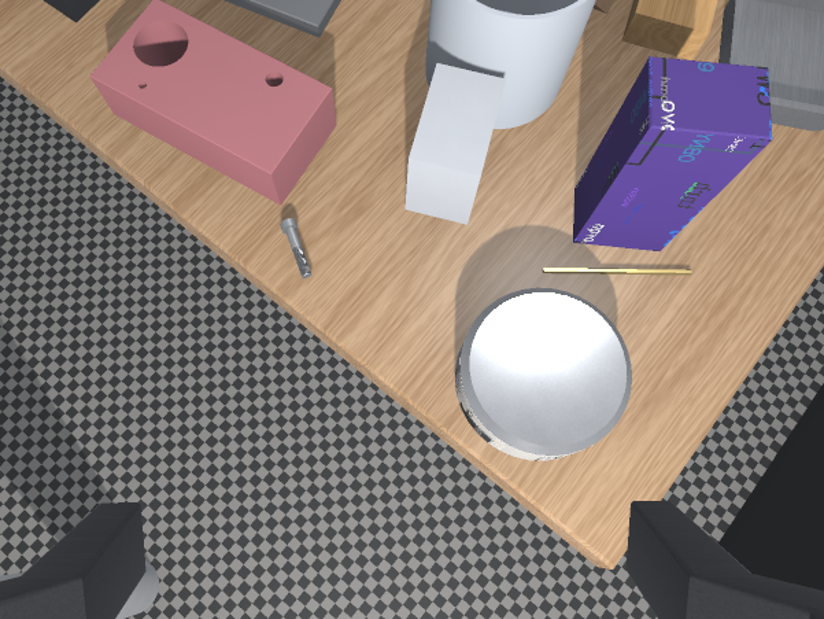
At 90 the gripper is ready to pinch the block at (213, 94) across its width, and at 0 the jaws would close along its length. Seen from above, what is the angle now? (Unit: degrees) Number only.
31

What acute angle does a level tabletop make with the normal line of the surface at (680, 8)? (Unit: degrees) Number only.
90

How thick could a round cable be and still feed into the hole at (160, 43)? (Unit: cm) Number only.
3.1

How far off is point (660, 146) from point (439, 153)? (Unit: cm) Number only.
10.4

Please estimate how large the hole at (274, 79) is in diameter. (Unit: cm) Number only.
1.0

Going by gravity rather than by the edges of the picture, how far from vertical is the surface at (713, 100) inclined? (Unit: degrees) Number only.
90

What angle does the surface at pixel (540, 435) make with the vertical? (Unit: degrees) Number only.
90

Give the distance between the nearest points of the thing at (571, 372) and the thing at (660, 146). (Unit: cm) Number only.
4.3

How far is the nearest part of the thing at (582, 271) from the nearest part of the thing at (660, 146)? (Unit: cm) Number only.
1.1

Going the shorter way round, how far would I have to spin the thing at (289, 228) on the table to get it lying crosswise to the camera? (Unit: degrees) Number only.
69

